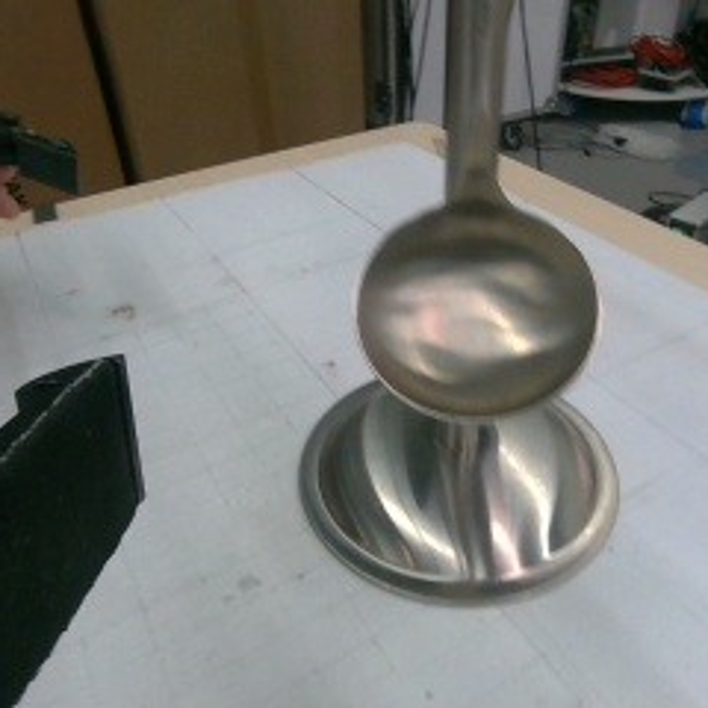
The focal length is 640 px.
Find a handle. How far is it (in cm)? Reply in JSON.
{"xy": [482, 54], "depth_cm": 19.6}
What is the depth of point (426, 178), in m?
0.59
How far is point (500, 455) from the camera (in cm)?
29.4
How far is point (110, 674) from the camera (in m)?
0.23
